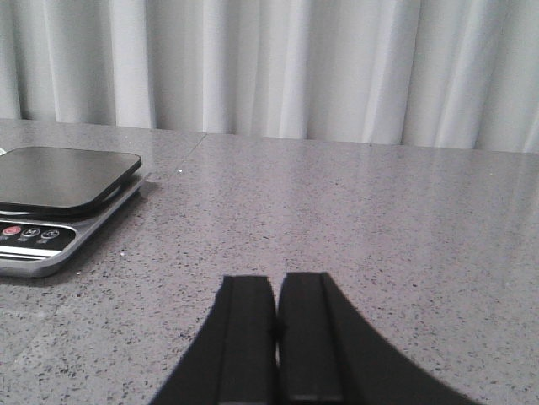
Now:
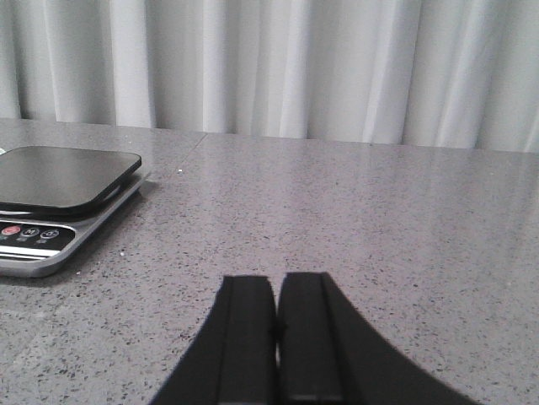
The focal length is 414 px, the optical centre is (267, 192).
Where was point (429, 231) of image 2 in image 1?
[428, 231]
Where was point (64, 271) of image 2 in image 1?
[65, 271]
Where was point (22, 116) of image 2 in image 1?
[22, 117]
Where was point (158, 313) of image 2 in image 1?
[159, 313]
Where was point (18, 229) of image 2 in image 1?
[18, 229]
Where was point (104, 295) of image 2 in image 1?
[104, 295]
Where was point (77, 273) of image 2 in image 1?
[78, 273]
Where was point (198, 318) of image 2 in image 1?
[198, 318]
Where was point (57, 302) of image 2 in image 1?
[58, 302]
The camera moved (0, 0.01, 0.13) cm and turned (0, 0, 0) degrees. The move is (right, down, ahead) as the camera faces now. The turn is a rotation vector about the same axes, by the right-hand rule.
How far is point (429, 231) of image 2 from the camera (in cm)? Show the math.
Same point in image 1: (428, 231)
Lens distortion: small
With the camera's turn undone = (428, 231) rotated by (0, 0, 0) degrees = (428, 231)
Shift in x = 428 - 429 = -1 px, too small to triangulate
Depth: about 39.6 cm
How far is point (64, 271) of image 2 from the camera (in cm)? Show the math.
Same point in image 1: (65, 271)
Lens distortion: small
With the camera's turn undone = (65, 271) rotated by (0, 0, 0) degrees = (65, 271)
Shift in x = 65 - 64 = 1 px, too small to triangulate
Depth: about 30.2 cm
